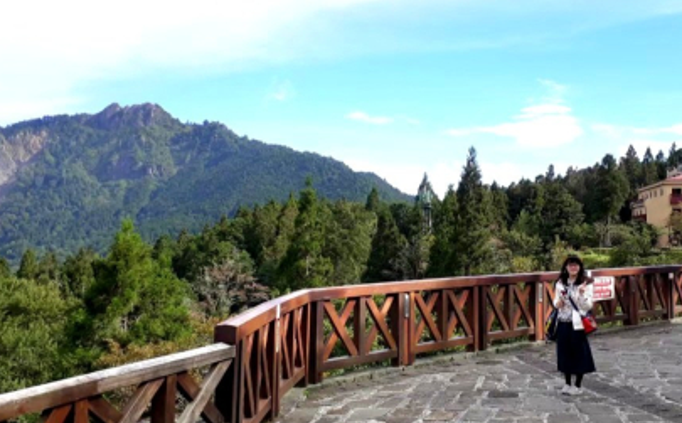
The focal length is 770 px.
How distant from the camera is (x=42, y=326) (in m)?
44.8

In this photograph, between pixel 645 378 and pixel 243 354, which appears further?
pixel 645 378

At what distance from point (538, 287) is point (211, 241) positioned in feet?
232

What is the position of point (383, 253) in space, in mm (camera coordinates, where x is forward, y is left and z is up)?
(75026, -4147, -4133)

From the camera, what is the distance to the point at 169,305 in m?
37.7

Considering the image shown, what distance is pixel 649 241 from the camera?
224 ft

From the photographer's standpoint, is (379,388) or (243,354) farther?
(379,388)

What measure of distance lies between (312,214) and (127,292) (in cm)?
2583

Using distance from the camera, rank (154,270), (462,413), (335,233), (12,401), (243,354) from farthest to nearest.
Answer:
1. (335,233)
2. (154,270)
3. (462,413)
4. (243,354)
5. (12,401)

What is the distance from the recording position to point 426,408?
24.2 ft

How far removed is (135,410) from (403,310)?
208 inches

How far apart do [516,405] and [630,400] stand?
120 centimetres

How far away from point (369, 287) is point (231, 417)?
344 centimetres

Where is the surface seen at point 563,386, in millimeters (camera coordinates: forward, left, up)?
(8206, -2423, -1911)

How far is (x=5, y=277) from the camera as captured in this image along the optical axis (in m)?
59.3

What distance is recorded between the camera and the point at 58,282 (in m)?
76.0

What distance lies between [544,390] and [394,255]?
65.3 metres

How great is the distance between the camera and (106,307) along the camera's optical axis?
3601 cm

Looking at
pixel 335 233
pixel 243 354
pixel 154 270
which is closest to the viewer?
pixel 243 354

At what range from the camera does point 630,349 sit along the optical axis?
11.1 metres

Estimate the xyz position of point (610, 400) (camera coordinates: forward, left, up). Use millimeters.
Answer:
(7601, -2732, -1915)

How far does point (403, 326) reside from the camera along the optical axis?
31.0 ft

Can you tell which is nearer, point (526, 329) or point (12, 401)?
point (12, 401)
